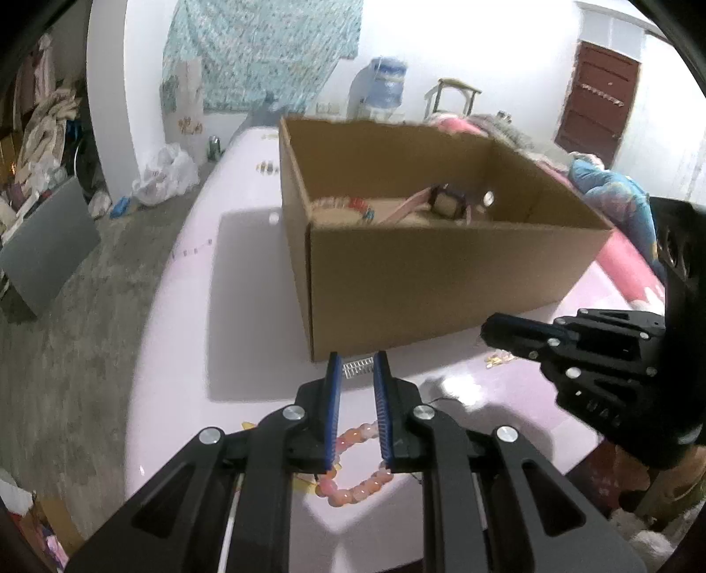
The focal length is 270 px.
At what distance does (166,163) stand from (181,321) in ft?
5.176

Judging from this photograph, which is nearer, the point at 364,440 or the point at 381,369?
the point at 381,369

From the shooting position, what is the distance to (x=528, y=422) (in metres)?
0.166

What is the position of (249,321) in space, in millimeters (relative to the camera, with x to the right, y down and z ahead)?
(-82, 19, 204)

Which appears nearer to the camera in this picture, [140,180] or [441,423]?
[441,423]

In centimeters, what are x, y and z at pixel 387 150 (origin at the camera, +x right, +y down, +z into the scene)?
(4.0, -17.7, 29.4)

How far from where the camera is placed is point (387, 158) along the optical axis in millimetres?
303

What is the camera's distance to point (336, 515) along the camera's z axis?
0.121 meters

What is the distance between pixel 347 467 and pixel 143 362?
0.176 m

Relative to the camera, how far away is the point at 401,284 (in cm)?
14.4

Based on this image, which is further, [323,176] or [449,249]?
[323,176]

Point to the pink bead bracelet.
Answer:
(353,485)

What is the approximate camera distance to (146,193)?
1.050 metres

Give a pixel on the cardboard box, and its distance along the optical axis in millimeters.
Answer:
(441, 282), 152 millimeters

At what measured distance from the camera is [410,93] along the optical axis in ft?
5.404

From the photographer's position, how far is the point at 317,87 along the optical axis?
4.880 feet

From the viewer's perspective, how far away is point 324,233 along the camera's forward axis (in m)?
0.106

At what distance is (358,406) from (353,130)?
27.6cm

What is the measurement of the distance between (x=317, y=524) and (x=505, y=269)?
198 mm
